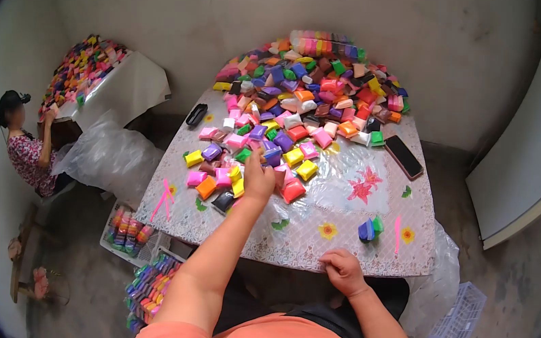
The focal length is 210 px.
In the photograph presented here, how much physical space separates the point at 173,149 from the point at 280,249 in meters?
0.519

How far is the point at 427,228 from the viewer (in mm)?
475

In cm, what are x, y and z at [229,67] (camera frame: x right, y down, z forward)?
(-19.7, -48.7, 91.4)

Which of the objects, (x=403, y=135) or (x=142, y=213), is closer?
(x=142, y=213)

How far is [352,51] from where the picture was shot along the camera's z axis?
64.3 cm

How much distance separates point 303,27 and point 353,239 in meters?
0.931

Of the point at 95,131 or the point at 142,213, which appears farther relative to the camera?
the point at 95,131

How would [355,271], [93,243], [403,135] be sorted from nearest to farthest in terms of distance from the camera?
1. [355,271]
2. [403,135]
3. [93,243]

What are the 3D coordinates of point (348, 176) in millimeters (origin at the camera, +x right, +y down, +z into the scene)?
(231, 22, 594)

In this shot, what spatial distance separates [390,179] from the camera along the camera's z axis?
0.575 m

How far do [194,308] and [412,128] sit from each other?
898 mm

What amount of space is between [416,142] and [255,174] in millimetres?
633

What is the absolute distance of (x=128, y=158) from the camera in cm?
102.3

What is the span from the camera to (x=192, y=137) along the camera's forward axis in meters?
0.737

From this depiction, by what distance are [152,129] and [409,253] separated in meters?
1.756

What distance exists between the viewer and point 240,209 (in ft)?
1.296

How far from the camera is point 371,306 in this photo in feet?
1.111

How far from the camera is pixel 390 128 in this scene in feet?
2.247

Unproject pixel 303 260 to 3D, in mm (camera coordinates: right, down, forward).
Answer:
(80, 225, 474)

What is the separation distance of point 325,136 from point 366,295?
0.489 meters

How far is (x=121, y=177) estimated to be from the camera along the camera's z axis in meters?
0.969

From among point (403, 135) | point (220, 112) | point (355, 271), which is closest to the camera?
point (355, 271)
